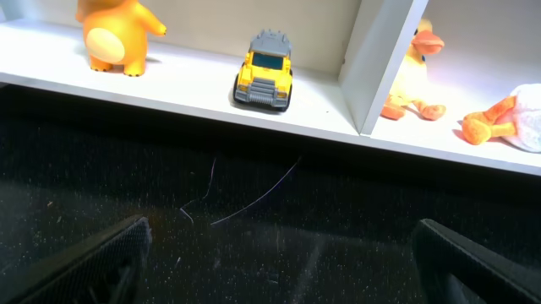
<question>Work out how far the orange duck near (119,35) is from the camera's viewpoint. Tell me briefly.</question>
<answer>29.8 cm from the camera.</answer>
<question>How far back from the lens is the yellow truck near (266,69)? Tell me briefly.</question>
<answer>I'd estimate 28.5 cm.</answer>
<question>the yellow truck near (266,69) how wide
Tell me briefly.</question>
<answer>Probably around 5.3 cm.</answer>
